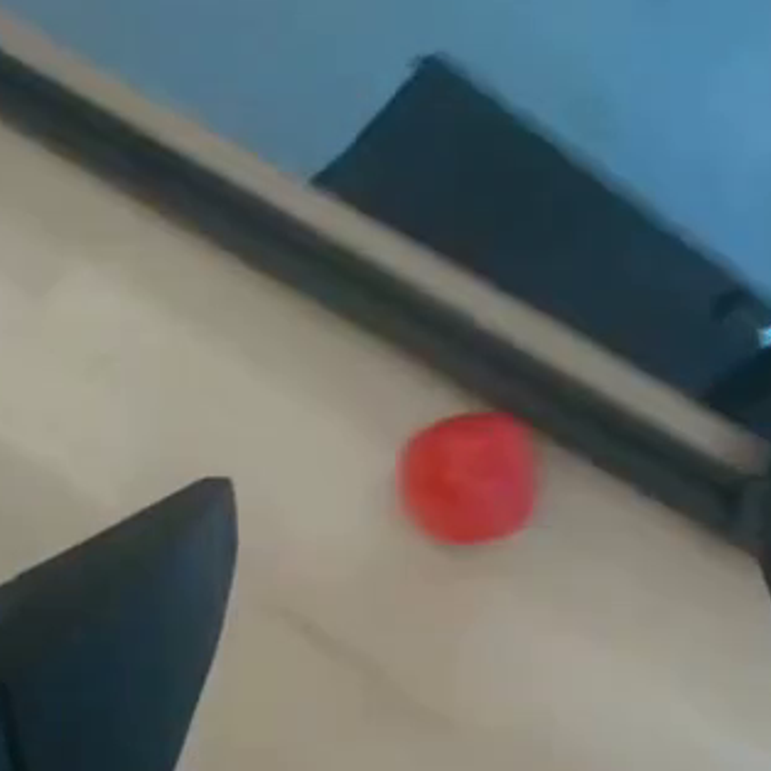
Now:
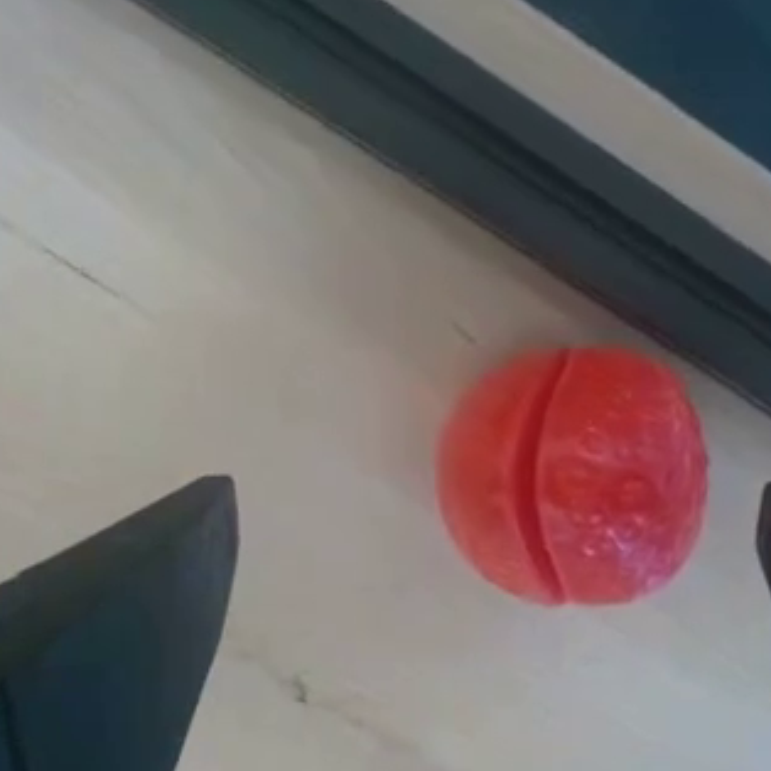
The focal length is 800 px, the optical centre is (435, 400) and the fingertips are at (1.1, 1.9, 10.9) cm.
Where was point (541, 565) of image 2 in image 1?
[447, 526]
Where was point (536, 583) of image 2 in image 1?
[446, 536]
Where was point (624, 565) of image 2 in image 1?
[489, 522]
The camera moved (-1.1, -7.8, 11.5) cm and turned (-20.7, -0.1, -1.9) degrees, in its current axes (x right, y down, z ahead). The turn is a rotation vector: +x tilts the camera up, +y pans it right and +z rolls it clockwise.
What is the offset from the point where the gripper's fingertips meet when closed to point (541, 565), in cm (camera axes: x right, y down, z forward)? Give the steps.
Same point in image 1: (447, 526)
Lens distortion: small
Without the rotation = (447, 526) rotated by (20.7, 0.1, 1.9) degrees = (449, 234)
Shift in y = 234 - 565 = -331 px
Pixels from centre = 234 - 400 = -166 px
Depth = (focal length * move down - pixels from centre * move ahead) / shift = (800 * (-7.8) - (-166) * 11.5) / (-331) = (-6240 - (-1909)) / (-331) = -4331 / (-331) = 13.1 cm
Right of the camera = (x - centre x) * depth / focal length = (541 - 435) * 13.1 / 800 = 1.7 cm
Down from the camera = (y - centre y) * depth / focal length = (565 - 400) * 13.1 / 800 = 2.7 cm
From the fingertips = (right, down, depth) - fingertips = (1.7, 2.7, 13.1) - (1.1, 1.9, 10.9) = (0.6, 0.8, 2.2) cm
Between the fingers? no
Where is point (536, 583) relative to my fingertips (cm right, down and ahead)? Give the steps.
Same point in image 1: (446, 536)
Lens distortion: small
Without the rotation = (446, 536) rotated by (20.7, 0.1, 1.9) degrees = (448, 244)
Shift in y = 244 - 583 = -339 px
Pixels from centre = 244 - 400 = -156 px
Depth = (focal length * move down - pixels from centre * move ahead) / shift = (800 * (-7.8) - (-156) * 11.5) / (-339) = (-6240 - (-1794)) / (-339) = -4446 / (-339) = 13.1 cm
Right of the camera = (x - centre x) * depth / focal length = (536 - 435) * 13.1 / 800 = 1.7 cm
Down from the camera = (y - centre y) * depth / focal length = (583 - 400) * 13.1 / 800 = 3.0 cm
From the fingertips = (right, down, depth) - fingertips = (1.7, 3.0, 13.1) - (1.1, 1.9, 10.9) = (0.6, 1.1, 2.2) cm
Between the fingers? no
